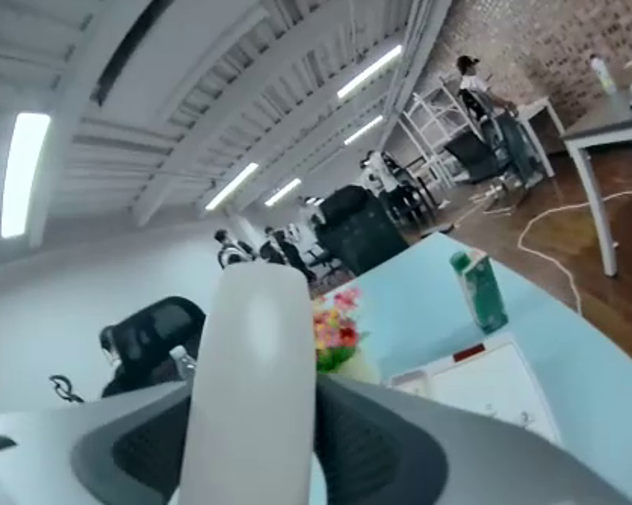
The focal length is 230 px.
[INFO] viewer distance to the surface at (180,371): 44.5 cm
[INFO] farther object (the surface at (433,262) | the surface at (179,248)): the surface at (179,248)
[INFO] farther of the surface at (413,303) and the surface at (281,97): the surface at (281,97)
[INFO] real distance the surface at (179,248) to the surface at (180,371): 356.0 cm
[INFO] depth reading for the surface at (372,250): 149.3 cm
